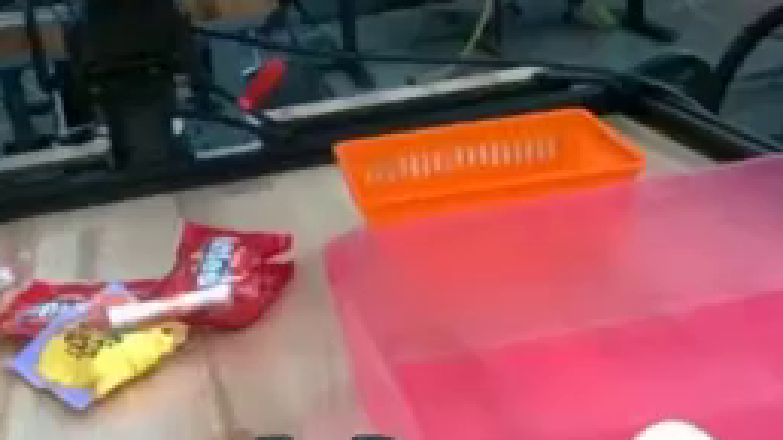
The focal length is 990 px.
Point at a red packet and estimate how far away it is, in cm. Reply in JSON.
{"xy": [220, 253], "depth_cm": 54.0}
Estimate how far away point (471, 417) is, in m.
0.412
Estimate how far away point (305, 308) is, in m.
0.525
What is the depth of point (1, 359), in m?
0.526
